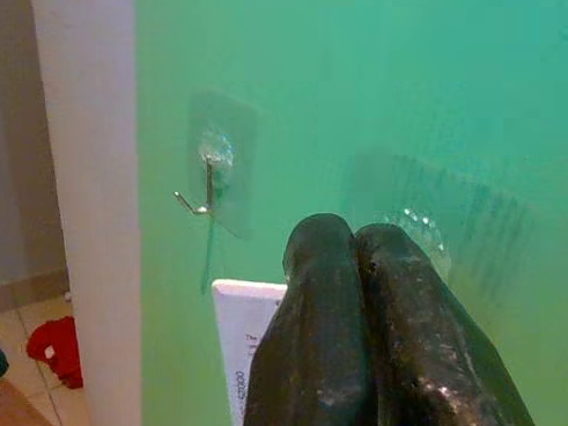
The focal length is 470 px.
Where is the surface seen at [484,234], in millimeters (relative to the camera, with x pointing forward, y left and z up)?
(109, -48, -5)

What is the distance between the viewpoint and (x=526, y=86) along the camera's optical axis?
9.5cm

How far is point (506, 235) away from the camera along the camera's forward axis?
0.104 meters

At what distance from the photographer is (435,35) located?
111mm

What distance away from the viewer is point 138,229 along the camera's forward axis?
322 millimetres

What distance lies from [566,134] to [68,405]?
1.183 metres

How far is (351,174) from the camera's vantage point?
0.464 feet

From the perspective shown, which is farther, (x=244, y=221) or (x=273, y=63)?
(x=244, y=221)

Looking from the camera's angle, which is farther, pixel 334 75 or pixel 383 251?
pixel 334 75

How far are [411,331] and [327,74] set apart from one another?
99 mm

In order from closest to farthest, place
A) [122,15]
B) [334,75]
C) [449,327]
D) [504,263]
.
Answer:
1. [449,327]
2. [504,263]
3. [334,75]
4. [122,15]

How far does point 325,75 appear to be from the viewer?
14.3 centimetres

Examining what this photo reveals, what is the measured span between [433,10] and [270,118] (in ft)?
0.242

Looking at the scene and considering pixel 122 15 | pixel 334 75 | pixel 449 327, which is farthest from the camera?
pixel 122 15

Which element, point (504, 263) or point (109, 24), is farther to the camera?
point (109, 24)

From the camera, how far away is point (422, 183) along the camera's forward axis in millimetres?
121

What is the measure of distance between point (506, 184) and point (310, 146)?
0.223 feet

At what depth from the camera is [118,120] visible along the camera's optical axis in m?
0.319

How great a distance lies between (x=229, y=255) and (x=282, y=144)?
0.218ft

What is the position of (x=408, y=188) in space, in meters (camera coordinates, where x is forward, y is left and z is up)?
(0.125, -0.034, 0.007)

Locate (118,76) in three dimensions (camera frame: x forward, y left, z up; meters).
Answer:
(0.303, 0.105, 0.087)

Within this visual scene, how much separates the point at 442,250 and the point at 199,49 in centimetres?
14.0

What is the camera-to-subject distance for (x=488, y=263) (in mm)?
109
